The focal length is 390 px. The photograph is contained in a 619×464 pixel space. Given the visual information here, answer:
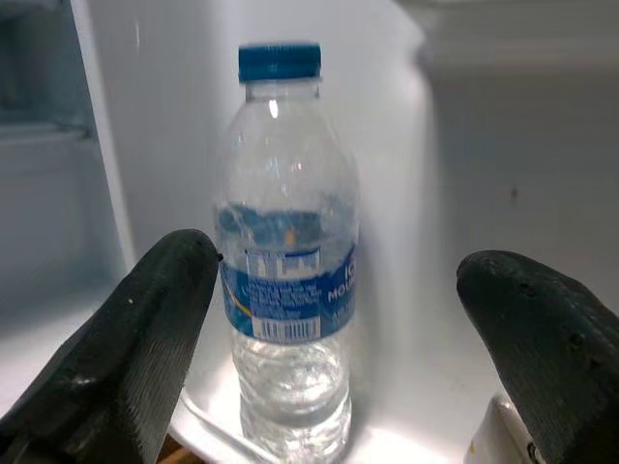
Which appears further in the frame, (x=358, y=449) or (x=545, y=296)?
(x=358, y=449)

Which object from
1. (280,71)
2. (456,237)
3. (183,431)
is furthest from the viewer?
(183,431)

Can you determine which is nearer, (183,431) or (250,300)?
(250,300)

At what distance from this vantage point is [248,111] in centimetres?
14.4

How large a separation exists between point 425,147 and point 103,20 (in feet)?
0.468

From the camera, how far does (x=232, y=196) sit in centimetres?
14.9

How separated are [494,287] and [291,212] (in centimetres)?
7.7

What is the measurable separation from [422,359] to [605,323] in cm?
14.1

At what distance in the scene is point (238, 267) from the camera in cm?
15.0

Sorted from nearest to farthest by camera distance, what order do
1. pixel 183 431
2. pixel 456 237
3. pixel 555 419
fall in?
1. pixel 555 419
2. pixel 456 237
3. pixel 183 431

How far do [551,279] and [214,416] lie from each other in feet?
0.662

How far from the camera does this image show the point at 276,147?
0.468ft

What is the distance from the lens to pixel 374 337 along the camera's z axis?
8.00 inches

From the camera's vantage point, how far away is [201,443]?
0.214 m

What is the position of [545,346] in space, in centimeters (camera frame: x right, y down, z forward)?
(4.3, 2.2, 7.0)

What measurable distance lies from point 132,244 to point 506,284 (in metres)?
0.169

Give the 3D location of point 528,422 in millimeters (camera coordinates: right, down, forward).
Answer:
(44, 39, 77)

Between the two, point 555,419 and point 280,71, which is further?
point 280,71

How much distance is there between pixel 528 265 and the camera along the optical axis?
0.081m

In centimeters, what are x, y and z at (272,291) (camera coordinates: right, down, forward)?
(-1.4, 2.5, 14.9)

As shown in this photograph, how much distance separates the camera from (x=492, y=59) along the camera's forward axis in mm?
140

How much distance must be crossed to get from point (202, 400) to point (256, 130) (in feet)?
0.538

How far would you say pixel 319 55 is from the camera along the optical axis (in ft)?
0.452
